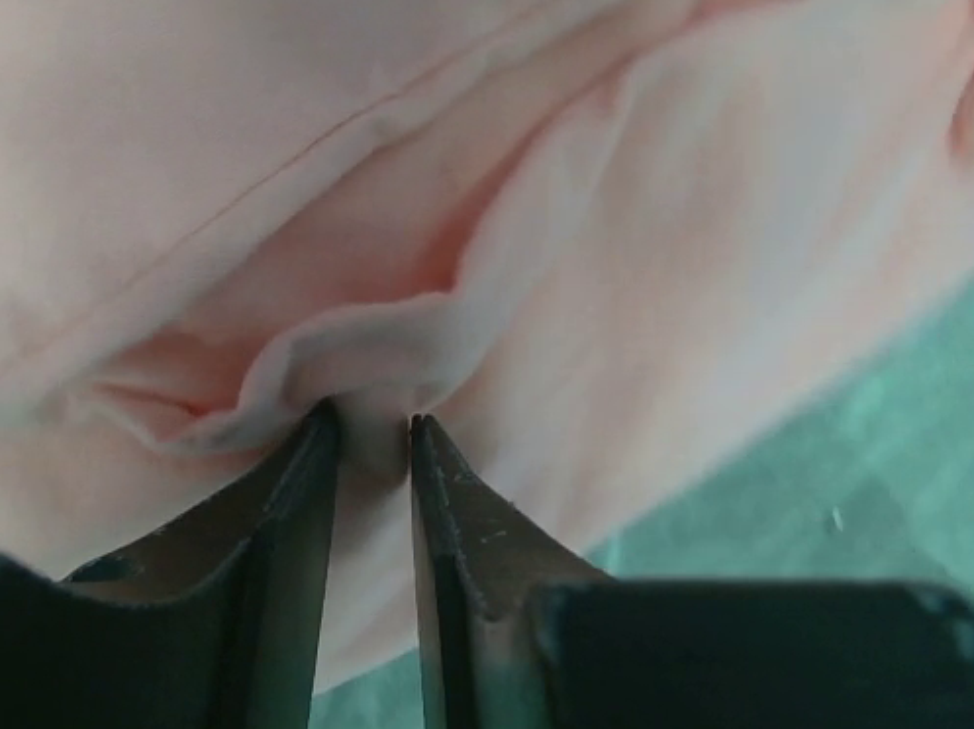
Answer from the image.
The TCP must translate sideways to align with the pink cloth at pixel [567, 157], by 0.038 m right.
By my estimate, the pink cloth at pixel [567, 157] is 0.148 m from the camera.
